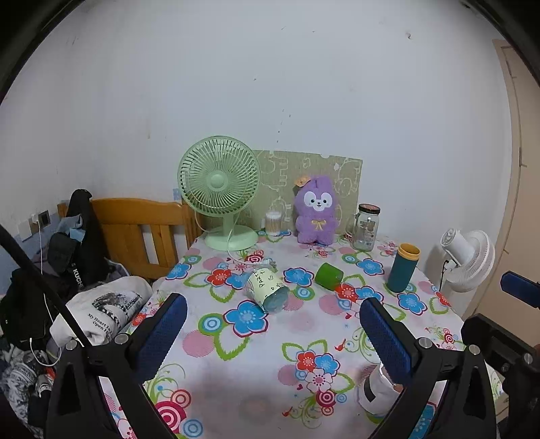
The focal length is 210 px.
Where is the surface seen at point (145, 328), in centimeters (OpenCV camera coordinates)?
(-5.5, 4.0, 7.2)

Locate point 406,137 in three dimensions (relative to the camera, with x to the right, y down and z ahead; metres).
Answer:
(0.503, -0.366, 0.592)

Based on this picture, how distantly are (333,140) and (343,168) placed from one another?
99mm

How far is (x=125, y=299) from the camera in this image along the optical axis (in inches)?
18.92

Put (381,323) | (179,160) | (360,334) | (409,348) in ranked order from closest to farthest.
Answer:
(409,348) → (381,323) → (360,334) → (179,160)

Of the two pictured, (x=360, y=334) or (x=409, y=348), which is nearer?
(x=409, y=348)

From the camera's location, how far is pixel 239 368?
0.847ft

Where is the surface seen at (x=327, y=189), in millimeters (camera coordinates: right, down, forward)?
(180, -148, 644)

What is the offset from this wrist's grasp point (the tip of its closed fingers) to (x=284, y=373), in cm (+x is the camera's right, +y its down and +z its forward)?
(1.8, 16.5, 12.3)

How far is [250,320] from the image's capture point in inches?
13.90

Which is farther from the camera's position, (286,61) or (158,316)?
(286,61)

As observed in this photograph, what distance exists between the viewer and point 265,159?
25.98 inches

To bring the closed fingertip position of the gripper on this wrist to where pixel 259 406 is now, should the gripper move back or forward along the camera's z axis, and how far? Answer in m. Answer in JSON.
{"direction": "forward", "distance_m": 0.071}

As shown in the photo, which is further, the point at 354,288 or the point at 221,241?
the point at 221,241

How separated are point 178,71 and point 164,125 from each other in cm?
21.9

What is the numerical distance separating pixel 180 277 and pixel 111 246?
0.63 metres

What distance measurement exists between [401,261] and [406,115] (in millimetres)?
571

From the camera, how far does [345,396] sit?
208 mm

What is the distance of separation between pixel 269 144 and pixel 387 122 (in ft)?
1.45

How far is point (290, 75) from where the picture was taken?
21.04 inches

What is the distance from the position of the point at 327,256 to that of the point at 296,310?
247mm

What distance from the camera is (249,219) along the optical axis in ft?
2.44

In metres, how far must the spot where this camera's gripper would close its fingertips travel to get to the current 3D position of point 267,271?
0.26

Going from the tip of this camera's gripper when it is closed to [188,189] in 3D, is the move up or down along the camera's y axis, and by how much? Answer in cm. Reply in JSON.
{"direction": "up", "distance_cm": 15.3}

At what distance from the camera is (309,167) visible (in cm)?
66.5

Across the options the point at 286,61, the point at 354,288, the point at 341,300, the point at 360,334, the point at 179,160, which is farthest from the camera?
the point at 179,160

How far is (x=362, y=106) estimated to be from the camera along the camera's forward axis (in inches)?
22.22
